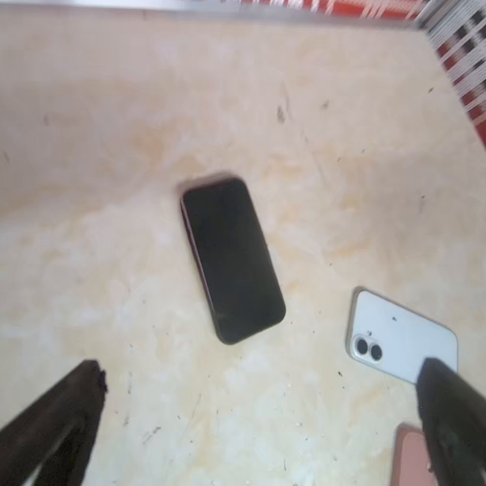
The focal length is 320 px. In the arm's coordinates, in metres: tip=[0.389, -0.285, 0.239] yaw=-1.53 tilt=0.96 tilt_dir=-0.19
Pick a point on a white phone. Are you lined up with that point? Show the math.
White phone: at (392, 341)
Where the gripper would land if lowered vertically: (177, 372)
Gap right in the image ≈ 0.230 m
Gap up in the image ≈ 0.026 m
Image right, in the arm's axes = (cos(yaw), sin(yaw)) = (cos(-1.53), sin(-1.53)) = (0.041, -0.999)
Image up, in the arm's axes = (-sin(yaw), cos(yaw)) = (0.999, 0.041)
Move = gap right * image right + gap up * image up = 0.230 * (0.041, -0.999) + 0.026 * (0.999, 0.041) = (0.035, -0.229) m
Target = tip + move = (0.389, -0.285) + (0.035, -0.229) = (0.424, -0.514) m
Length of the move = sqrt(0.035^2 + (-0.229)^2) = 0.232 m
Lined up (within 0.02 m)? 0.232 >= 0.02, so no
